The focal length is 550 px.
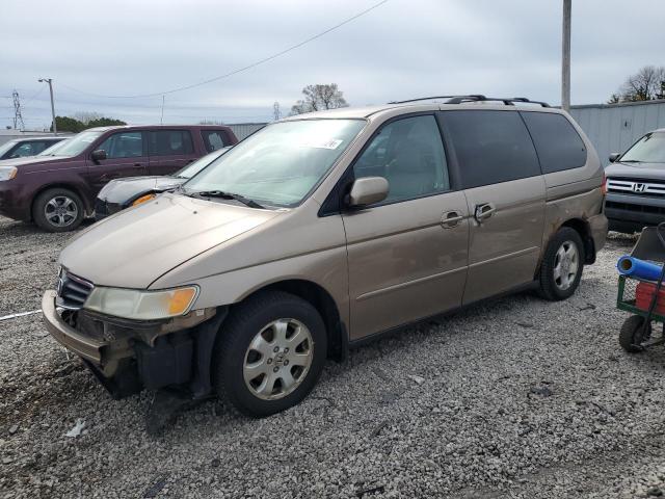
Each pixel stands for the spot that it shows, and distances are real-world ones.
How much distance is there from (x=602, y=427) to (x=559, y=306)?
2.12 metres

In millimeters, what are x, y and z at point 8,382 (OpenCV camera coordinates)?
(-2183, 893, 3729)

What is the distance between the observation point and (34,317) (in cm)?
504

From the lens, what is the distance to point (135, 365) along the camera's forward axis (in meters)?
2.99

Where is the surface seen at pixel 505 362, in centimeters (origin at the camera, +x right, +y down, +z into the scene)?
(121, 79, 386)

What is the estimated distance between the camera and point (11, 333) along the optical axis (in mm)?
4621

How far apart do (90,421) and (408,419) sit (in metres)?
1.85

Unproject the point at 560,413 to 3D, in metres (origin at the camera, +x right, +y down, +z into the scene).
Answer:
(1.31, 0.94, 3.18)

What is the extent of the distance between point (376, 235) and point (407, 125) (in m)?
0.93

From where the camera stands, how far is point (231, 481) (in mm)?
2678

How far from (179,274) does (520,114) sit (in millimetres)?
3384

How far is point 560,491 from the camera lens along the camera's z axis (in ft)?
8.36

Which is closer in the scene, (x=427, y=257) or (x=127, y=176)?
(x=427, y=257)

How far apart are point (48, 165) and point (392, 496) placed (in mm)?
9022

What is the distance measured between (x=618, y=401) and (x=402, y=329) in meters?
1.38

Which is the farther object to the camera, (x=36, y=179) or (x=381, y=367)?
(x=36, y=179)

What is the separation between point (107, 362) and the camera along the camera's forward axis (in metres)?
2.83

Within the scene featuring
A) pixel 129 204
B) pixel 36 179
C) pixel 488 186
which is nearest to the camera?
pixel 488 186

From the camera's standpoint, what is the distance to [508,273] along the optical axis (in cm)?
448

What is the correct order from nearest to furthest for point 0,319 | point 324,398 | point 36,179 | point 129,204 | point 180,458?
point 180,458
point 324,398
point 0,319
point 129,204
point 36,179

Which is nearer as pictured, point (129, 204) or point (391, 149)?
point (391, 149)

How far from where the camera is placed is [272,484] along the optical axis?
2.64 metres

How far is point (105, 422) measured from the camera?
3.23m
